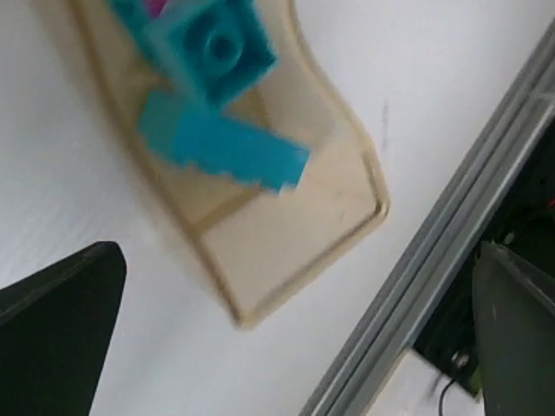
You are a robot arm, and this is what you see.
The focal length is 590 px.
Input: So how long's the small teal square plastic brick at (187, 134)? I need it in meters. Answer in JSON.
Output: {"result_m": 0.069}
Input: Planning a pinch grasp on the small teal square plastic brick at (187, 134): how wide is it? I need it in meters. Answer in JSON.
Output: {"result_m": 0.022}
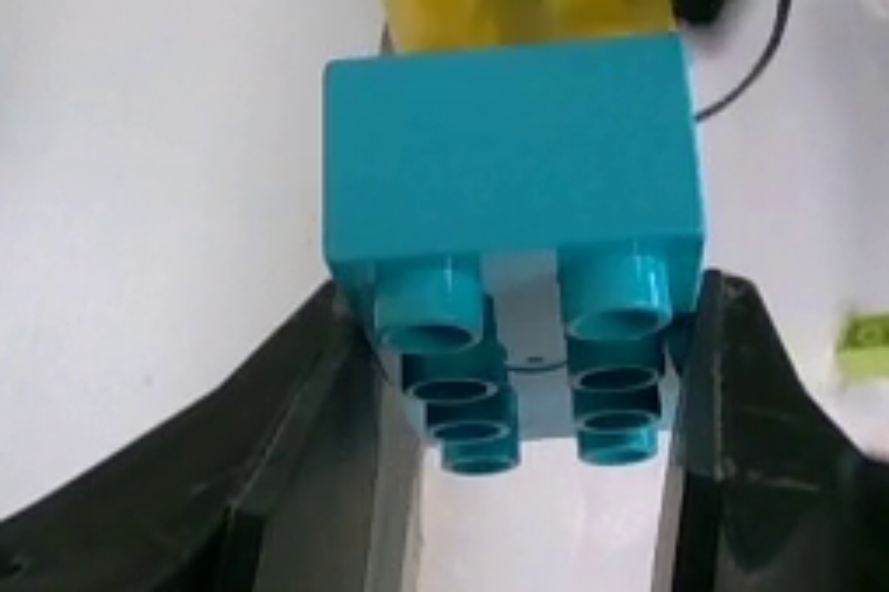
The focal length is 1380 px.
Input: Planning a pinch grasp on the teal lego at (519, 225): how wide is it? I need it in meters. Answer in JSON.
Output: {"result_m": 0.032}
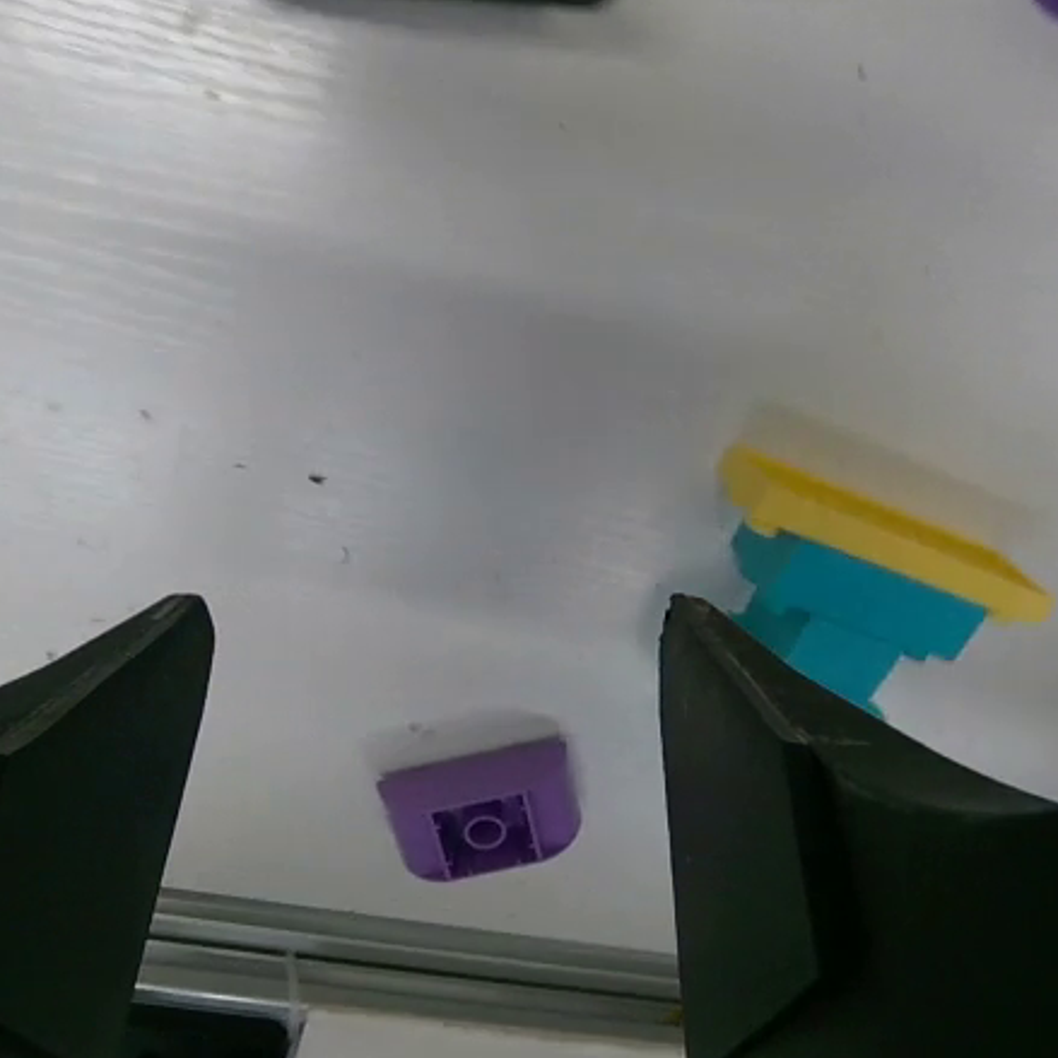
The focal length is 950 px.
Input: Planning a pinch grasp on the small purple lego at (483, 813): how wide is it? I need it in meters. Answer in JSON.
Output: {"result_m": 0.037}
